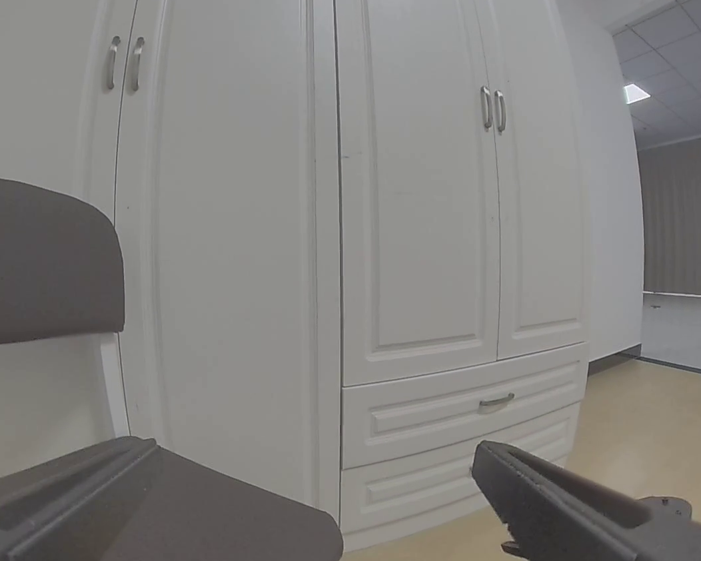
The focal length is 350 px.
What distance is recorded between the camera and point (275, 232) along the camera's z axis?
0.593 m

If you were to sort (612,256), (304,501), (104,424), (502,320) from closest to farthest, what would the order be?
(104,424) → (304,501) → (502,320) → (612,256)

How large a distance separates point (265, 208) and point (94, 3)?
0.543 m

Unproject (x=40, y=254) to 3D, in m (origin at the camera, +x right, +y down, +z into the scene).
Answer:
(-0.387, -0.033, 0.331)

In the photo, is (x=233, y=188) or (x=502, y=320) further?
(x=502, y=320)

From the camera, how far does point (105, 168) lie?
477 millimetres

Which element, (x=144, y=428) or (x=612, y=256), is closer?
(x=144, y=428)

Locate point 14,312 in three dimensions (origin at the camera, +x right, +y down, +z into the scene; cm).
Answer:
(-39.8, 3.9, 29.8)

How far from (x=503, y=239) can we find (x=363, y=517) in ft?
2.353

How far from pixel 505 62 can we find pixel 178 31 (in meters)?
0.784

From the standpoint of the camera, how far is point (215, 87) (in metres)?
0.538

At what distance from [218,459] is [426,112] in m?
0.816

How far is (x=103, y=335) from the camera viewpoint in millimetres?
430

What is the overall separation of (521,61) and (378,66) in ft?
1.527

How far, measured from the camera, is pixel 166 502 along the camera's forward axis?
289mm

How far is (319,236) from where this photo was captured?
62.3 cm

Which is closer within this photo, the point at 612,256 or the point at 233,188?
the point at 233,188

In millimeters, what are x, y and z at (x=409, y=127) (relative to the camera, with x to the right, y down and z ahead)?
(126, -316, 682)

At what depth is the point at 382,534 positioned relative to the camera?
2.378 feet

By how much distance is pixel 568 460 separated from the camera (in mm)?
1036

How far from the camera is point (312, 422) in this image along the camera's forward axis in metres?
0.636

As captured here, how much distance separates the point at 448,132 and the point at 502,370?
0.568 meters

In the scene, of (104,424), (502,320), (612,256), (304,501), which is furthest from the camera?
(612,256)
